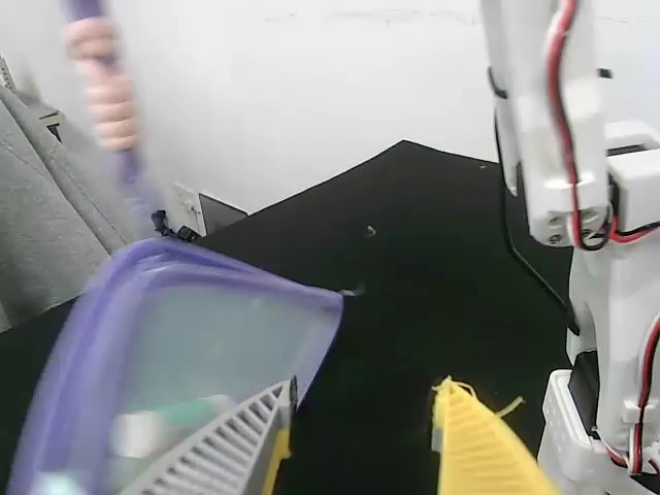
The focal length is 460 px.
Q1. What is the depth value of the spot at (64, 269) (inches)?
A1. Around 25.3 in

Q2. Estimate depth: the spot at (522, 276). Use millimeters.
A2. Around 492 mm

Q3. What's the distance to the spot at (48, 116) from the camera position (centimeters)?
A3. Around 188.8 cm

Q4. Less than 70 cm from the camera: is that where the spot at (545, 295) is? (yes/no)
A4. Yes

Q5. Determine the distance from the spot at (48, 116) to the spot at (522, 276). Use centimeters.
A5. Around 201.4 cm

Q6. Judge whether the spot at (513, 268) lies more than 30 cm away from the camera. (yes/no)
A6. Yes

